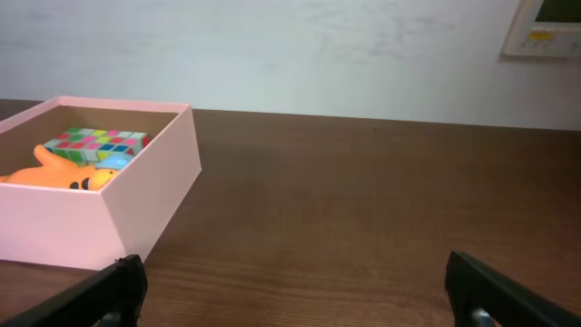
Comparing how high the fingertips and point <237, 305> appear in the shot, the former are higher.
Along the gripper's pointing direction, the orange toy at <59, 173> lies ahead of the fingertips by 20.5 centimeters.
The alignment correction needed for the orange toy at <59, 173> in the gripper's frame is 24.6 centimeters left and 6.9 centimeters down.
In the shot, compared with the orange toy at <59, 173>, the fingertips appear lower.
